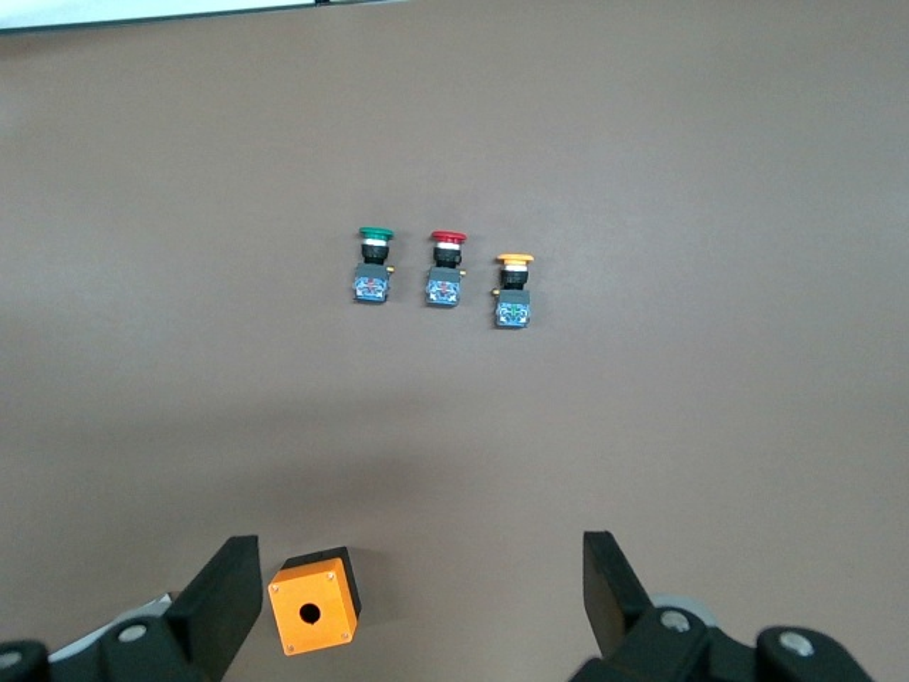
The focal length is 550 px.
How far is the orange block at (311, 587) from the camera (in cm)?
56.2
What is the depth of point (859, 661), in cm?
62.4
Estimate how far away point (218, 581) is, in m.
0.124
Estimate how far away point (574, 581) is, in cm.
62.1
